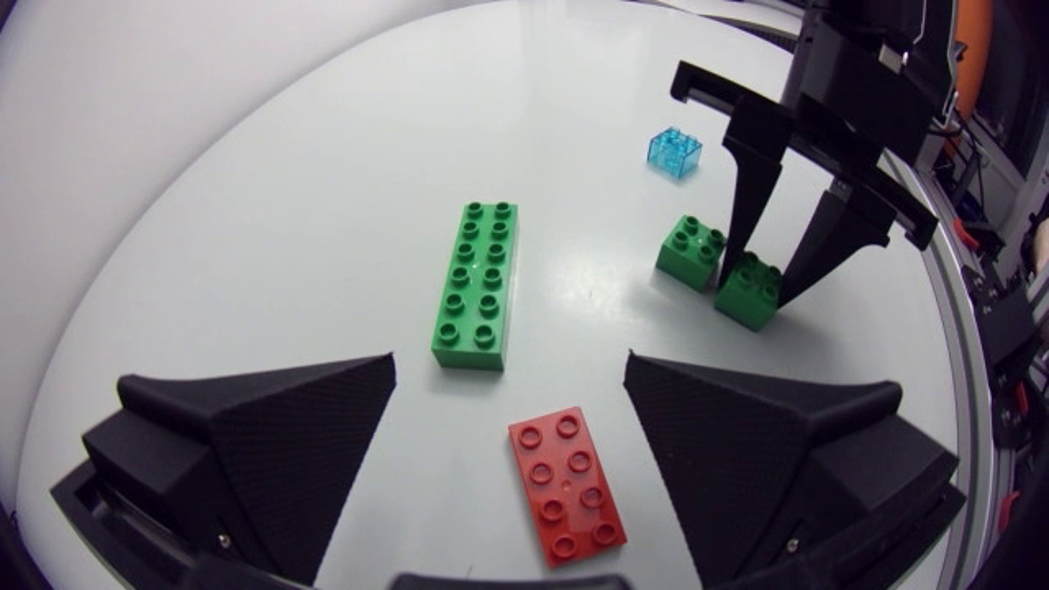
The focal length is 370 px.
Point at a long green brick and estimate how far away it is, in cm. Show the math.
Location: (477, 282)
Edges: (446, 281), (509, 288)
Size in the image = √((509 - 446)² + (288 - 281)²) = 63 px
True size ≈ 3.1 cm
Depth = focal length · true size / size in the image = 370 · 3.1 / 63 = 18.2 cm
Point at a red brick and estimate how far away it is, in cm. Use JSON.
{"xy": [564, 489], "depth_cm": 12.5}
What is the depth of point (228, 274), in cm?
22.7
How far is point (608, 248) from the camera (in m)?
0.214
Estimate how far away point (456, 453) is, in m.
0.147
